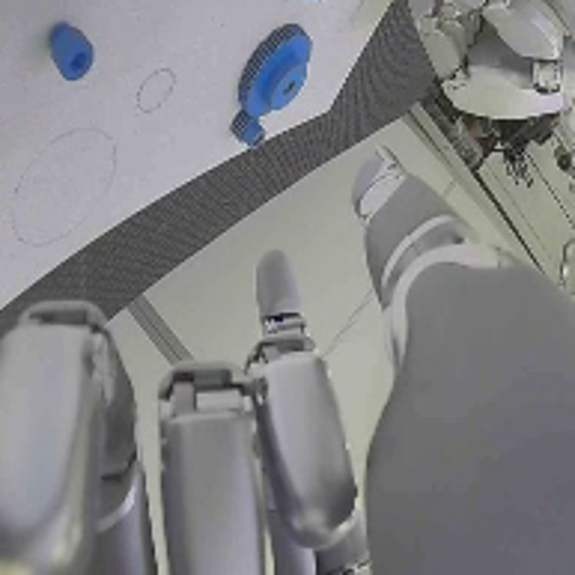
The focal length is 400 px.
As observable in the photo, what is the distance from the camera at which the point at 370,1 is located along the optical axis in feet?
1.051

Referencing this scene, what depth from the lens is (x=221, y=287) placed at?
3.880 feet

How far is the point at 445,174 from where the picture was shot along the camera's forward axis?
1.238 m

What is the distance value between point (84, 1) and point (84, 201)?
0.109 metres

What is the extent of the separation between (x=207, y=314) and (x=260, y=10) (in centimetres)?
95.5

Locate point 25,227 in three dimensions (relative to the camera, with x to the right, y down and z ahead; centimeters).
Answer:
(-14.1, -2.8, 19.7)

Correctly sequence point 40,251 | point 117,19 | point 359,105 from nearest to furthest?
point 117,19 → point 40,251 → point 359,105

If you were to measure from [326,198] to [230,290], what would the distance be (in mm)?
418

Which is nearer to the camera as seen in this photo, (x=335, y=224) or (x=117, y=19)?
(x=117, y=19)

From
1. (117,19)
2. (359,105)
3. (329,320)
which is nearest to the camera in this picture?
(117,19)

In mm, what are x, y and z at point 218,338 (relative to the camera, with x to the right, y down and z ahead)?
(-193, 111, 1135)

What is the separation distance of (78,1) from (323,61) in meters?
0.251

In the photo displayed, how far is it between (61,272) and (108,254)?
4.5 centimetres

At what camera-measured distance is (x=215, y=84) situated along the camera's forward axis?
25.6 centimetres

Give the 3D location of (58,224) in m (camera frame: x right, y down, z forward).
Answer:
(-0.134, -0.031, 0.221)

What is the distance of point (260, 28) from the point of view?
9.69 inches

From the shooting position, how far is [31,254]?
8.44 inches

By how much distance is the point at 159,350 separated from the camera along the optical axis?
3.441ft

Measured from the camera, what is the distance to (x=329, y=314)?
125.0 centimetres

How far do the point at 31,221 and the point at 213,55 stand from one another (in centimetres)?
12.6

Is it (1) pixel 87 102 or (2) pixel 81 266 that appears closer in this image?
(1) pixel 87 102

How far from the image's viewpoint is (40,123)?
16.3 centimetres

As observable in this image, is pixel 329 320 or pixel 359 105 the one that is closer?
pixel 359 105
